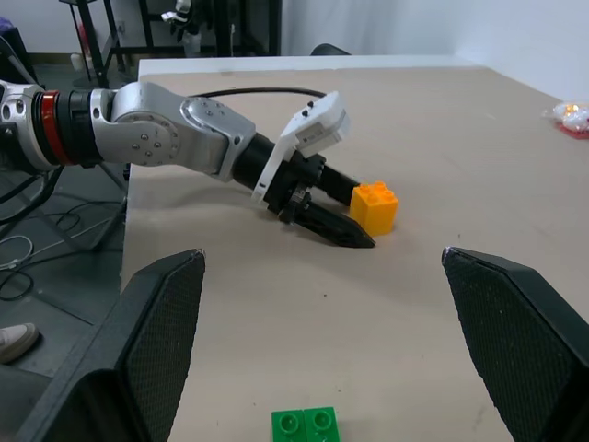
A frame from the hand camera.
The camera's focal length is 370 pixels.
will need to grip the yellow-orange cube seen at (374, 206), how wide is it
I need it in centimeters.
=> 4.2 cm
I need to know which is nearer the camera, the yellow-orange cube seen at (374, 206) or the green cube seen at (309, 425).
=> The green cube
